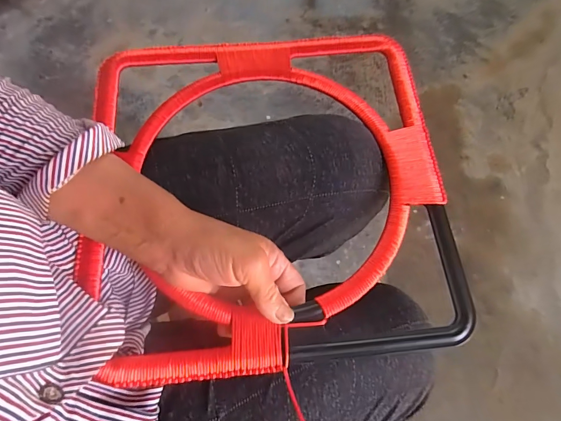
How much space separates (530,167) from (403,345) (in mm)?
749

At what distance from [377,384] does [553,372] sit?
1.819ft

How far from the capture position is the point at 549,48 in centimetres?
95.5

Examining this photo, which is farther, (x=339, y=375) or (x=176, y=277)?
(x=339, y=375)

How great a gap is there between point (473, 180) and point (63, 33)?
3.656ft

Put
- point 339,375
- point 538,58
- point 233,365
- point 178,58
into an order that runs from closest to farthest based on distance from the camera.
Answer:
point 233,365, point 339,375, point 178,58, point 538,58

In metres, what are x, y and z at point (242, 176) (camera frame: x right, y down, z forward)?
(-0.035, -0.031, 0.322)

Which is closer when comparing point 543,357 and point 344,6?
point 543,357

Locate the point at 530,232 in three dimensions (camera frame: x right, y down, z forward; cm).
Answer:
(52.7, 4.6, 75.5)

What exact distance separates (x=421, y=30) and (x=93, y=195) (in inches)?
39.90

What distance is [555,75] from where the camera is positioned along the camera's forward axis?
919mm

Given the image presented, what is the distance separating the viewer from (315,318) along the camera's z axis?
11.59 inches

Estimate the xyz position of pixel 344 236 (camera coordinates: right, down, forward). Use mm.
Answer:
(67, 27, 369)

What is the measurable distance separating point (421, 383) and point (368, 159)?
0.733ft

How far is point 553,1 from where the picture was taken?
3.325ft

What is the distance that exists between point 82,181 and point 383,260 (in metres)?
0.26

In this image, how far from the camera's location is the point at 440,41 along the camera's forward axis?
0.97m

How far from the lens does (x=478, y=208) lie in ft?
2.57

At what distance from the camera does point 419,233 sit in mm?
761

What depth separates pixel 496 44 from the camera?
961 mm

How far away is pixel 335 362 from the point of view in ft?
1.02

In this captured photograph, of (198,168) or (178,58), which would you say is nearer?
(198,168)

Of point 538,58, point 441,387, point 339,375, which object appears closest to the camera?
point 339,375
